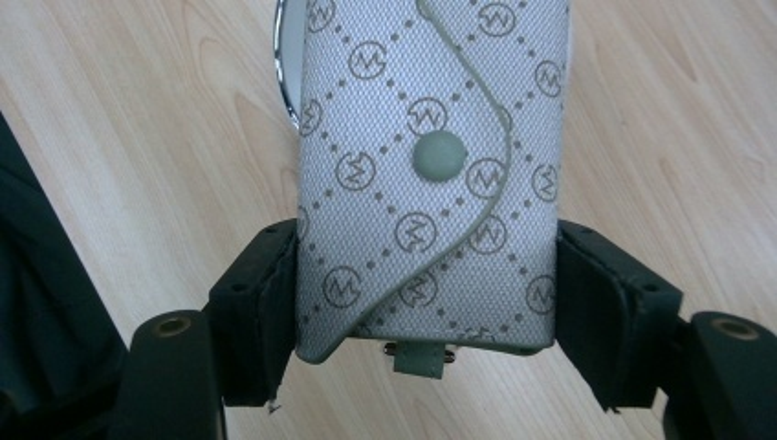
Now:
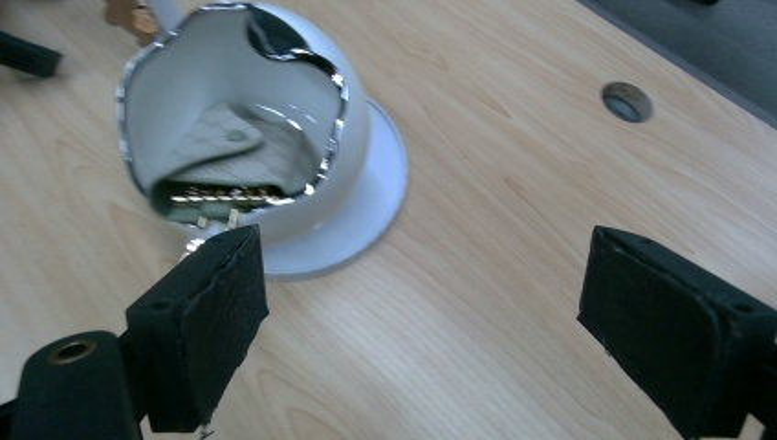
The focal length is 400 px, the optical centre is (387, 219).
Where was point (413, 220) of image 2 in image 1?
hidden
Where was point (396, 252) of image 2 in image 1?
hidden
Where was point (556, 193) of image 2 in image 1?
[712, 191]
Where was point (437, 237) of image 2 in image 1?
[565, 211]
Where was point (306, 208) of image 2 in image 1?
hidden
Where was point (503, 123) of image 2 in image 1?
[683, 88]
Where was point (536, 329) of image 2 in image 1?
hidden
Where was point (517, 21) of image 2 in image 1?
out of view
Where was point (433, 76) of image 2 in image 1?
[620, 0]
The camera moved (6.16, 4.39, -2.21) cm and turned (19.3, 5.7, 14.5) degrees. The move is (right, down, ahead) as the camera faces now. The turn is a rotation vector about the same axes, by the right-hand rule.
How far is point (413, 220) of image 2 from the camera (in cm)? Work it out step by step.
Same point in image 1: hidden, so can't triangulate
Depth by eye ≈ 28.8 cm
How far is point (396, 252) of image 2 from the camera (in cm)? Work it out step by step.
Same point in image 1: hidden, so can't triangulate
Depth by eye ≈ 27.6 cm
